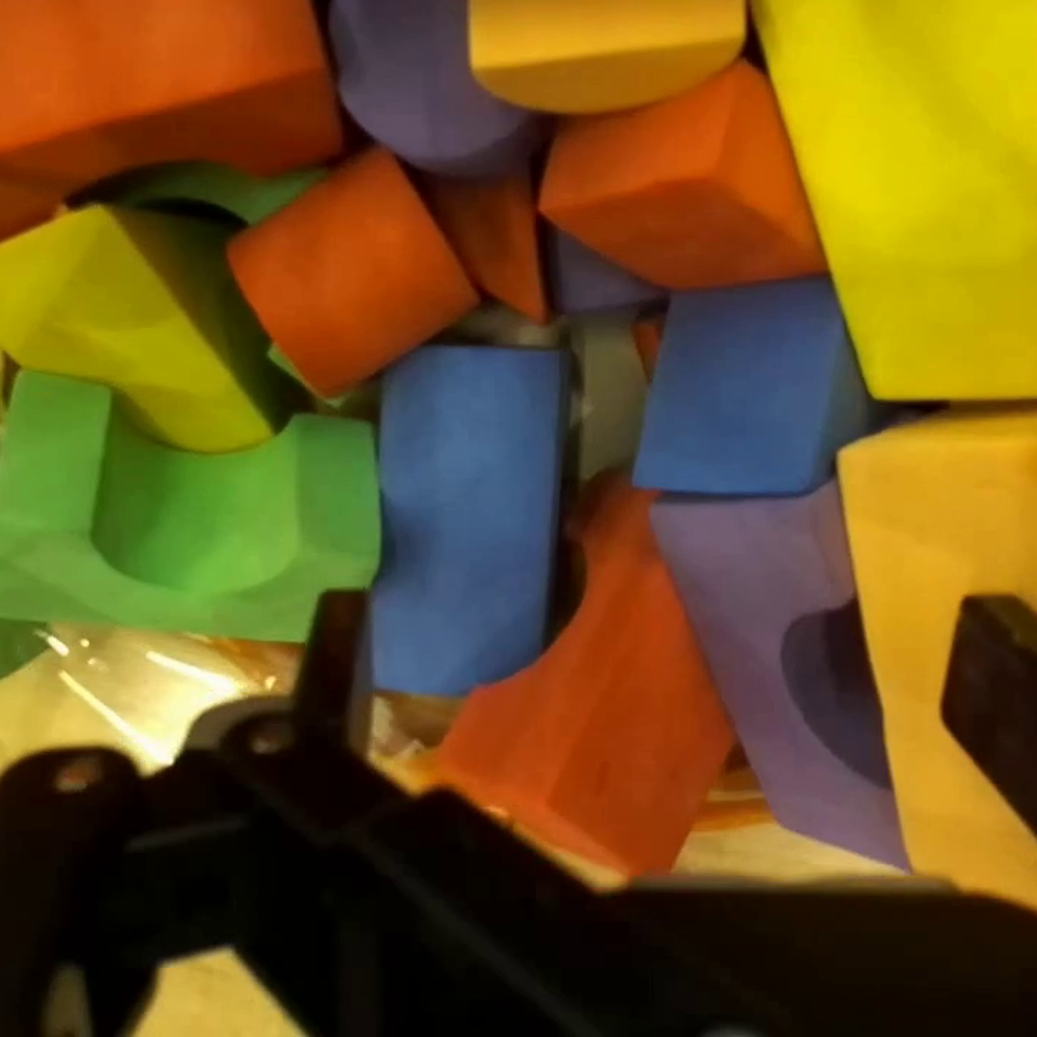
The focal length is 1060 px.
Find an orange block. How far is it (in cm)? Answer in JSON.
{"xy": [602, 712], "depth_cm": 19.2}
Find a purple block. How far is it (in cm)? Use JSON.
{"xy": [768, 647], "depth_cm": 18.8}
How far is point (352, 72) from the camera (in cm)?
16.8
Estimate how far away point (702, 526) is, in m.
0.184
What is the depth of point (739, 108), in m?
0.147
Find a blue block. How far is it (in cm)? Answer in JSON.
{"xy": [467, 520], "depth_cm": 20.3}
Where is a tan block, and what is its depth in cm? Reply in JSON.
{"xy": [990, 516], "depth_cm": 15.1}
